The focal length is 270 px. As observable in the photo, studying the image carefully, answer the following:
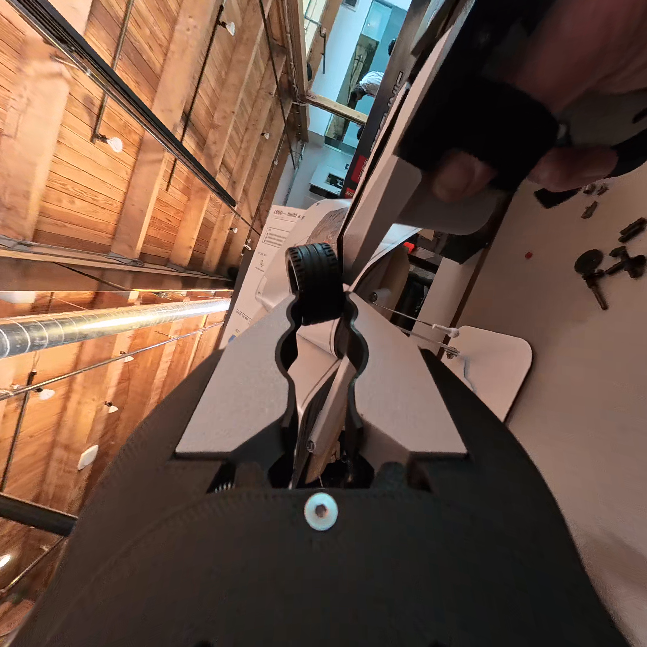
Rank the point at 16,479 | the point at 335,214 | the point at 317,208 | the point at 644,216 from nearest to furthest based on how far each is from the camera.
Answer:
the point at 644,216 < the point at 335,214 < the point at 317,208 < the point at 16,479

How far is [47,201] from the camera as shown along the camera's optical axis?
2365 mm

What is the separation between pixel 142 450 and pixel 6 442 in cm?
441.3

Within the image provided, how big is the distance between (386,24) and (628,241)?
7.28 meters

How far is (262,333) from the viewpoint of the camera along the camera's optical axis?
0.10 m

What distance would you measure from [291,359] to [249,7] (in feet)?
20.25

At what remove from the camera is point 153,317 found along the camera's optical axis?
3164 mm

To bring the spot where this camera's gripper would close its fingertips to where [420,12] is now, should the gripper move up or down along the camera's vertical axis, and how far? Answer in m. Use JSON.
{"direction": "up", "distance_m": 0.440}

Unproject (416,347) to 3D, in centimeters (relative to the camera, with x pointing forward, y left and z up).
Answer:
(9.4, -3.2, -0.9)

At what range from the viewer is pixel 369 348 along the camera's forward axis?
0.309ft

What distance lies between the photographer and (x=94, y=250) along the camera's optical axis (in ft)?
9.83

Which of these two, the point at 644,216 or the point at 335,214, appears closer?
the point at 644,216

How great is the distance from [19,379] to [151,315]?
1300mm

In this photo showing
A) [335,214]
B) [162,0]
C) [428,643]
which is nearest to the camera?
[428,643]

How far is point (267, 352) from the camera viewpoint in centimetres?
9.3

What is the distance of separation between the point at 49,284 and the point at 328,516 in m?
2.23

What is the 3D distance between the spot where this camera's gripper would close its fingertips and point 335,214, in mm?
266

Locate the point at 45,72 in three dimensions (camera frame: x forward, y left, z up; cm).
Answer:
(188.5, 193.2, 174.0)

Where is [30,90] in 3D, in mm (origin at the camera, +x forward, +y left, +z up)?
(1893, 2044, 1628)

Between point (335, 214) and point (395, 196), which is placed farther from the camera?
point (335, 214)

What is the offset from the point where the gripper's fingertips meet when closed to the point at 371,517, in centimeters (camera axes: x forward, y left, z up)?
(-10.3, -0.8, -5.0)

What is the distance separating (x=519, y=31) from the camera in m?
0.09

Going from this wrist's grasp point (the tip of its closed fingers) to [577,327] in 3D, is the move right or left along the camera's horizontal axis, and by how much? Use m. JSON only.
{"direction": "right", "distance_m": 0.234}

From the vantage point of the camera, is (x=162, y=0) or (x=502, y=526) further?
(x=162, y=0)

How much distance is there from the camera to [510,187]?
11.5 centimetres

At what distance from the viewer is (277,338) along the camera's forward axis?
0.10 meters

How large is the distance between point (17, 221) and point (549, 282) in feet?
10.19
